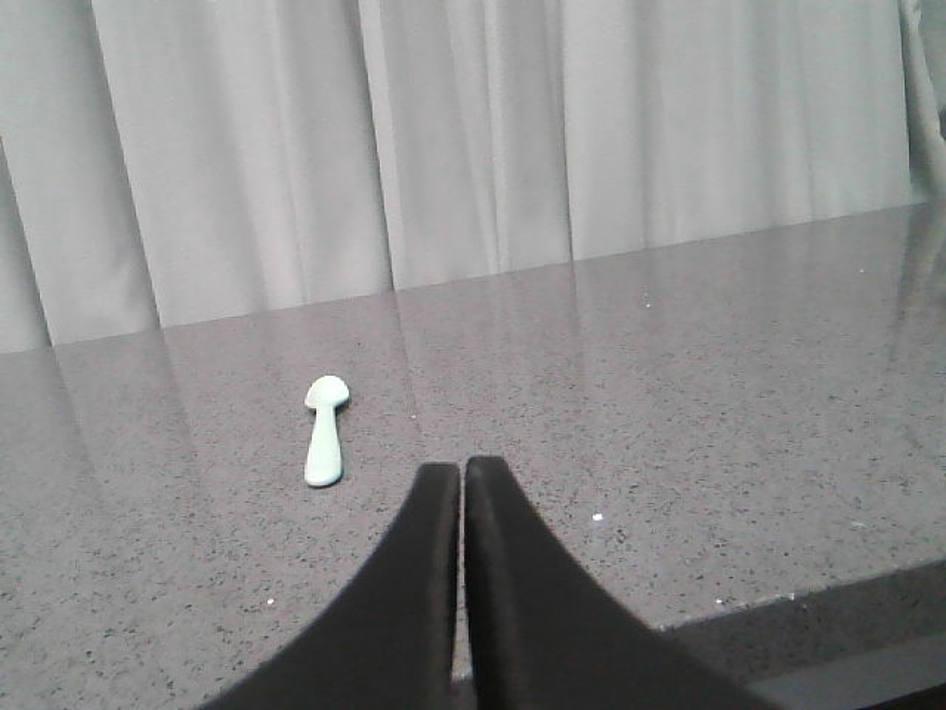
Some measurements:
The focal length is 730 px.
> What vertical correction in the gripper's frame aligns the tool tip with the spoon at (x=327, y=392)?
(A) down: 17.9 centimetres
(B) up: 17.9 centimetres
A
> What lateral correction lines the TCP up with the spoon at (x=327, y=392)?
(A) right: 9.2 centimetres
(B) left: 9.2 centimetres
B
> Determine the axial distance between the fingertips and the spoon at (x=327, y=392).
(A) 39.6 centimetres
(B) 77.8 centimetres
A
